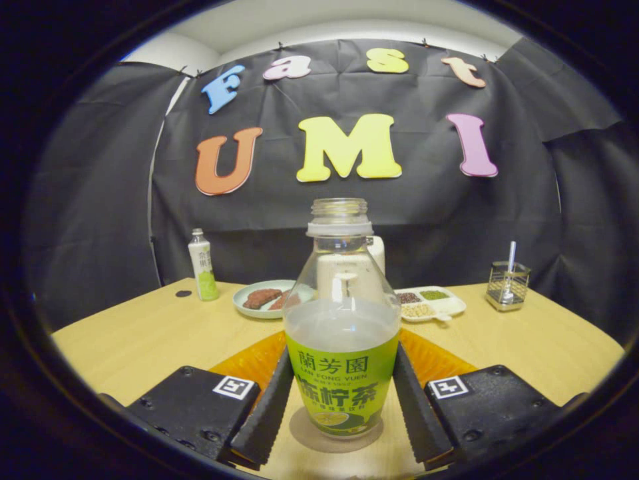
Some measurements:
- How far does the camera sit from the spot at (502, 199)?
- About 516 millimetres
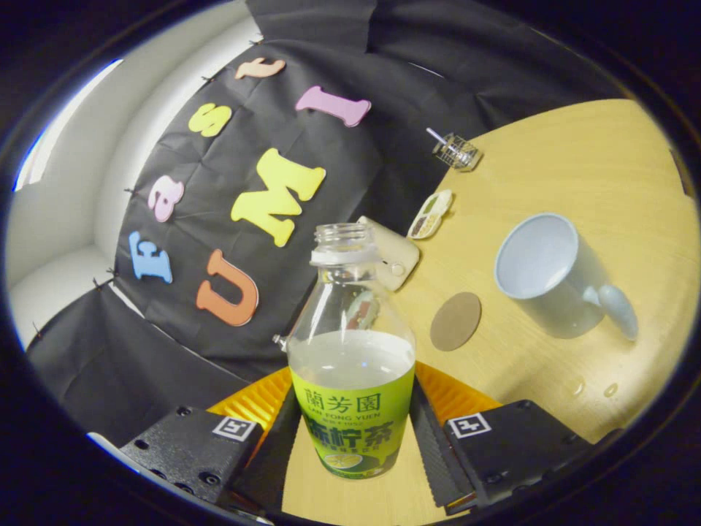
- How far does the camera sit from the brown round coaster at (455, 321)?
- About 330 millimetres
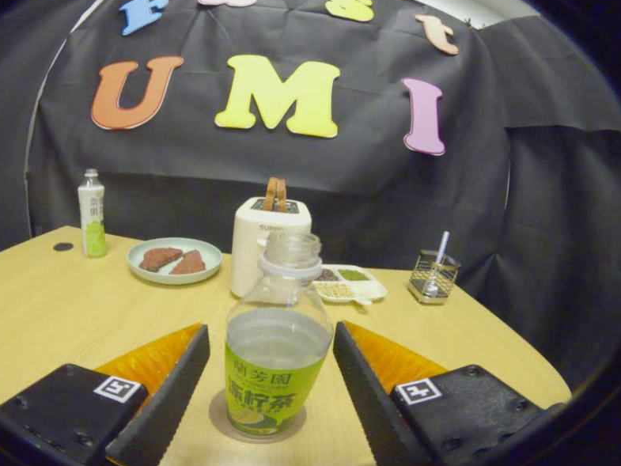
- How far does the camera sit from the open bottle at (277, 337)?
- About 117 millimetres
